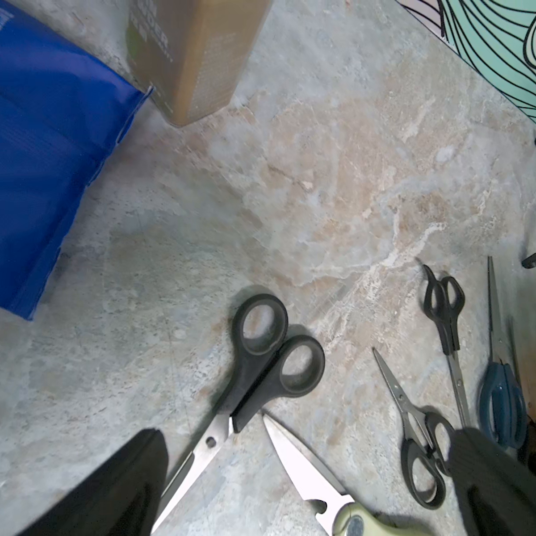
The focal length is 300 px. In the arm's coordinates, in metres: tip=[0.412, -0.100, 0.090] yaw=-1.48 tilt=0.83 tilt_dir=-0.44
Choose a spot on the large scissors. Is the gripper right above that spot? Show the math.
Large scissors: pixel (258, 380)
Where the gripper would land: (238, 404)
Error right in the image ≈ 0.012 m
Error up in the image ≈ 0.011 m
Image right, in the arm's axes = (cos(yaw), sin(yaw)) = (cos(-1.48), sin(-1.48)) = (0.091, -0.996)
Image up, in the arm's axes = (-sin(yaw), cos(yaw)) = (0.996, 0.091)
Move = error right × image right + error up × image up = 0.012 × (0.091, -0.996) + 0.011 × (0.996, 0.091) = (0.012, -0.011) m
Goal = tip + move = (0.412, -0.100) + (0.012, -0.011) = (0.424, -0.111) m
Distance to move = √(0.012² + (-0.011)²) = 0.016 m
Lined up (within 0.02 m)? 0.016 < 0.02, so yes
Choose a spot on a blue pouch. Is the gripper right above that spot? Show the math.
Blue pouch: pixel (8, 112)
Where the gripper would land: (238, 404)
Error right in the image ≈ -0.102 m
Error up in the image ≈ 0.111 m
Image right, in the arm's axes = (cos(yaw), sin(yaw)) = (cos(-1.48), sin(-1.48)) = (0.091, -0.996)
Image up, in the arm's axes = (-sin(yaw), cos(yaw)) = (0.996, 0.091)
Move = error right × image right + error up × image up = -0.102 × (0.091, -0.996) + 0.111 × (0.996, 0.091) = (0.101, 0.112) m
Goal = tip + move = (0.412, -0.100) + (0.101, 0.112) = (0.513, 0.012) m
Distance to move = √(0.101² + 0.112²) = 0.151 m
Lined up (within 0.02 m)? 0.151 ≥ 0.02, so no
